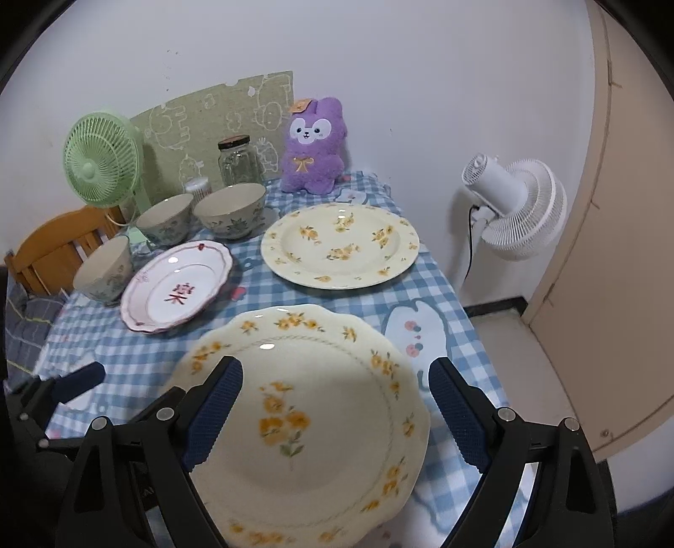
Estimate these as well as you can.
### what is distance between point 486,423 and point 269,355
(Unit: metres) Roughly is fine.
My estimate is 0.20 metres.

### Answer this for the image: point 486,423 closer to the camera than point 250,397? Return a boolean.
True

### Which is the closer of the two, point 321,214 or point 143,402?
Point 143,402 is closest.

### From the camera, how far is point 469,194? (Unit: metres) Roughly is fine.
The camera is 0.70 metres from point 469,194.

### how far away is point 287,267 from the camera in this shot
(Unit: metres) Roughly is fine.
The camera is 0.29 metres from point 287,267.

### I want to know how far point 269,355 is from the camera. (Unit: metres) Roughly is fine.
That's 0.23 metres.

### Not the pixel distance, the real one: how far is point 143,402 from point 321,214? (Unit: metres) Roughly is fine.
About 0.36 metres apart.

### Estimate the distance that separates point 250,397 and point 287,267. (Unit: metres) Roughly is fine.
Roughly 0.15 metres in a straight line.

